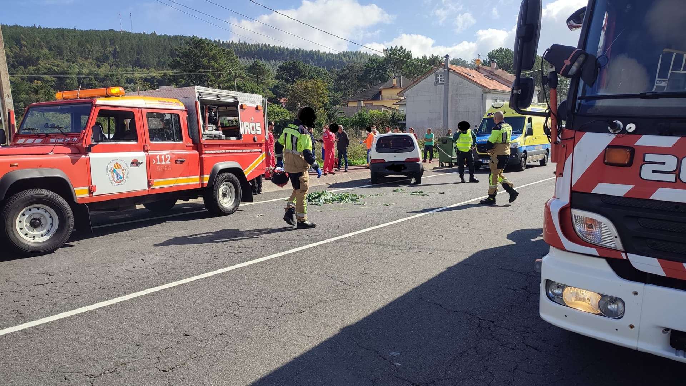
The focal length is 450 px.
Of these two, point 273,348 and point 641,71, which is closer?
point 641,71

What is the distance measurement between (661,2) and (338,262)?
4166 mm

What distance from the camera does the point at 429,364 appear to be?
329cm

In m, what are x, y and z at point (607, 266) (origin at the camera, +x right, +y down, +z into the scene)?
(1.61, 0.45, 2.75)

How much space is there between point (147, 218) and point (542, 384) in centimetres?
788

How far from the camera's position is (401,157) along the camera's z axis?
549 inches

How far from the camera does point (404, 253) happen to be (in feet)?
20.3

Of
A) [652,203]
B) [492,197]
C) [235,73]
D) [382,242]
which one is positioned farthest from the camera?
[235,73]

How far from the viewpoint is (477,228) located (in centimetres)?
776

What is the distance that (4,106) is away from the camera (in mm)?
9938

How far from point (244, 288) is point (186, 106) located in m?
5.03

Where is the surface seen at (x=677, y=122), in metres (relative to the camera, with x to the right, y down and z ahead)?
(1.93, -0.41, 2.61)

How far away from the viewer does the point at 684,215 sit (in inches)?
99.3

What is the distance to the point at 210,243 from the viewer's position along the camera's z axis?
6828 mm

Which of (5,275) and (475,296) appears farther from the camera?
(5,275)

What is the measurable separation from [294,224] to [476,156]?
12852 mm

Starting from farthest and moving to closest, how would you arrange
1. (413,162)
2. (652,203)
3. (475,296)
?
(413,162) → (475,296) → (652,203)

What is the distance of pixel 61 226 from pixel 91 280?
173cm

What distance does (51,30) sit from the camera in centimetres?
6838

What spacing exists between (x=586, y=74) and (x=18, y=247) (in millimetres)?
6855

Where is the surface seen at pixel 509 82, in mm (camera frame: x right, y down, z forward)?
(19902, -13190, 54125)

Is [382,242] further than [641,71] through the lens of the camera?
Yes

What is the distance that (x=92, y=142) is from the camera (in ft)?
22.6
